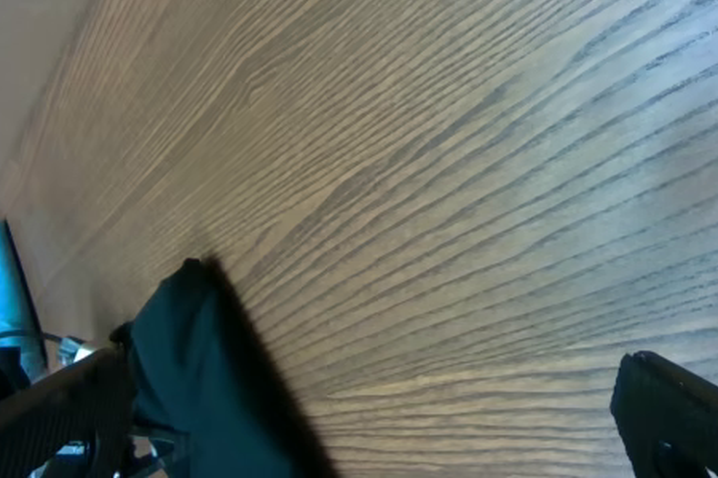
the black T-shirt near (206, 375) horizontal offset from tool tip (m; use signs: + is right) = -0.12
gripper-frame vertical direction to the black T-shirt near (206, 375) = down
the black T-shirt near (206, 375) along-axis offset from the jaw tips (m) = 0.21
